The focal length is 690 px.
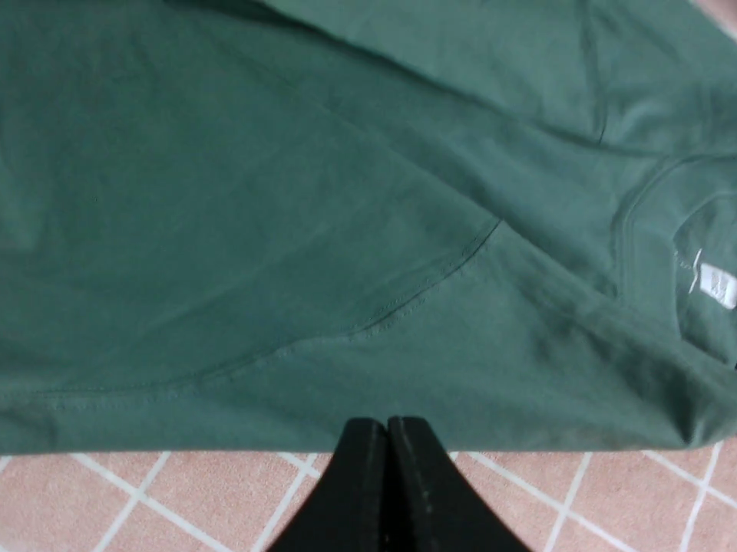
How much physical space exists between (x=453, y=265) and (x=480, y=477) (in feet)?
0.306

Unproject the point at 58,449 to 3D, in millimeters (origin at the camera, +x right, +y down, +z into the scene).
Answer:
(-117, 66, 264)

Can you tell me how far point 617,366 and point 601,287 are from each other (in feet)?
0.127

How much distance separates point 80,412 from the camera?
268 millimetres

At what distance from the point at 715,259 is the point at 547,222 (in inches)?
3.26

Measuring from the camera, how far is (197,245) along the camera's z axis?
0.302 metres

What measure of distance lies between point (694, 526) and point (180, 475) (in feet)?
0.683

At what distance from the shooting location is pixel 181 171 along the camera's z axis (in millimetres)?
316

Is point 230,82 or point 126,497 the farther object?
point 230,82

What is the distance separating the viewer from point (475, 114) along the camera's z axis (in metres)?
0.350

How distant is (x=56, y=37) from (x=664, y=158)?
30.6 centimetres

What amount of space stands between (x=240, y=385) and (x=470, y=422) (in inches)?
3.79

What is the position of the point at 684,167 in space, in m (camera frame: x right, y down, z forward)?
(0.160, -0.055, 0.355)

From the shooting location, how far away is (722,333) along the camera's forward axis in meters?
0.321

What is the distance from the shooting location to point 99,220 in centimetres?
30.2

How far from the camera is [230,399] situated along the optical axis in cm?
27.8

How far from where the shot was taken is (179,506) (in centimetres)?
26.3

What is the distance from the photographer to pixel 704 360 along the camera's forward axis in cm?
30.8

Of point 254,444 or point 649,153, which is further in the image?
point 649,153

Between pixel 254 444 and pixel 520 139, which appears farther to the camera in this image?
pixel 520 139

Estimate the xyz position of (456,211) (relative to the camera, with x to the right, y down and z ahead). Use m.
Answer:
(0.041, -0.030, 0.327)
